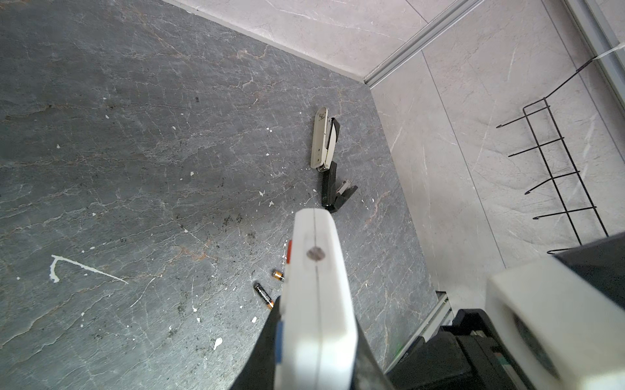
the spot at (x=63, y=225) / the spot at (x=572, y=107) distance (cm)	90.0
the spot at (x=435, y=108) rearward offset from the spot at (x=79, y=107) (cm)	42.7
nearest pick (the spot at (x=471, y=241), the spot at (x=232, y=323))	spot at (x=232, y=323)
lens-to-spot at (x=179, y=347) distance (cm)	25.8
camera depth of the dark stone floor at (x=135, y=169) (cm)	28.0
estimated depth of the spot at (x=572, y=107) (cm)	48.7
